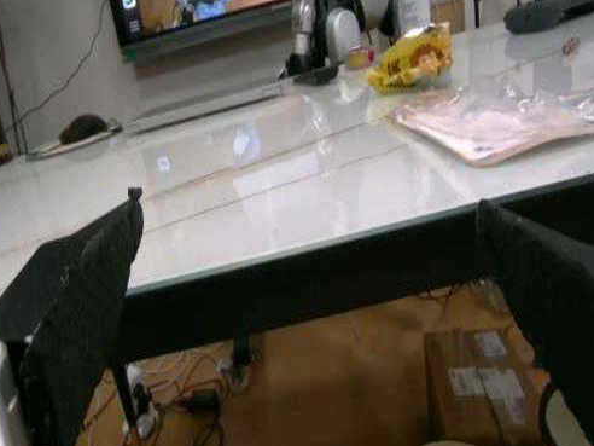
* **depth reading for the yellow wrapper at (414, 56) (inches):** 20.2
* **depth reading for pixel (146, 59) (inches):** 93.4
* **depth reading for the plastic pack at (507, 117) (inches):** 13.5
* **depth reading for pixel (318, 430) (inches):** 47.0
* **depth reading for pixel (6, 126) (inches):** 90.0
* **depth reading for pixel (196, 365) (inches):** 58.9
